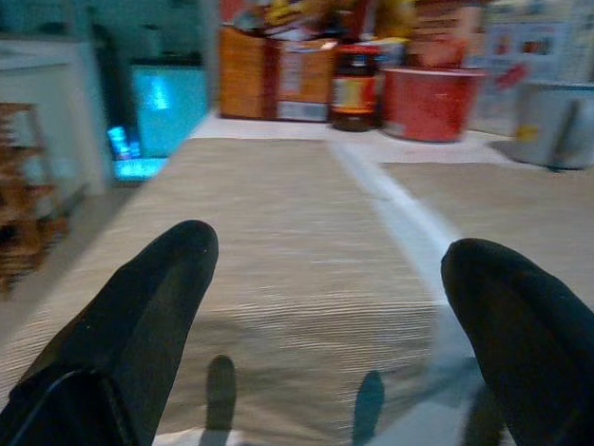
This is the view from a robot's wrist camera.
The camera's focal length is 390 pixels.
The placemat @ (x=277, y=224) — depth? Approximately 0.249 m
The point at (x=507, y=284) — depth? Approximately 0.077 m
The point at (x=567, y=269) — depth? Approximately 0.210 m
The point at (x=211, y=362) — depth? Approximately 0.175 m
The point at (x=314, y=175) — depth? Approximately 0.347 m
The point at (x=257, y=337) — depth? Approximately 0.172 m
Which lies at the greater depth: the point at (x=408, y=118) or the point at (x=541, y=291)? The point at (x=408, y=118)
